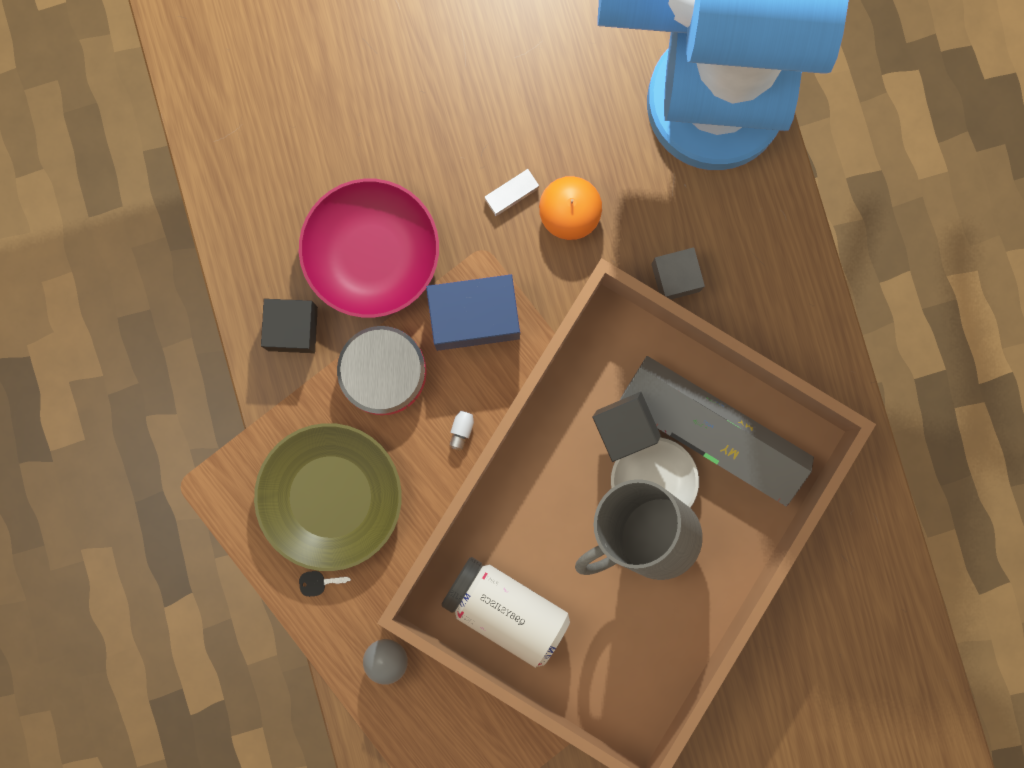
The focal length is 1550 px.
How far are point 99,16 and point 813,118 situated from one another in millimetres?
1168

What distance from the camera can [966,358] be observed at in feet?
8.123

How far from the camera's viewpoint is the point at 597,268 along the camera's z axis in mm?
1463

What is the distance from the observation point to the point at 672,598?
1.510 meters

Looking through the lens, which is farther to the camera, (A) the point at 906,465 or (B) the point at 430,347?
(A) the point at 906,465

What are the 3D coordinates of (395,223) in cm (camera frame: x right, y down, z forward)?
(-11.5, -15.9, 153.8)

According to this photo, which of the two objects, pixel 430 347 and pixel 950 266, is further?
pixel 950 266

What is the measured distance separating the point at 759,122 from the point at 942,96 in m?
1.210

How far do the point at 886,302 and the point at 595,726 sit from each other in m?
1.203

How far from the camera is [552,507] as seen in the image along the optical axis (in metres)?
1.517

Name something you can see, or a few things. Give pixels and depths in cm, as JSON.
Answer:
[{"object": "bowl", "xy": [368, 248], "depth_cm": 153.7}, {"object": "plate", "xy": [327, 497], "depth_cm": 151.6}]

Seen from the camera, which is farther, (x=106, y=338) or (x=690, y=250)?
(x=106, y=338)

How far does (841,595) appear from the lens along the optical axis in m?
1.513

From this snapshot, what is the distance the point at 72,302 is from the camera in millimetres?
2484

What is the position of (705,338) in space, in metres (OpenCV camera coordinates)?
(0.185, -0.043, 1.484)

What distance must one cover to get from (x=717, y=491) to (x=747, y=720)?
223mm

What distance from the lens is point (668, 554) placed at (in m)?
1.372

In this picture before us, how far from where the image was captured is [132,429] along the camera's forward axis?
2467 millimetres
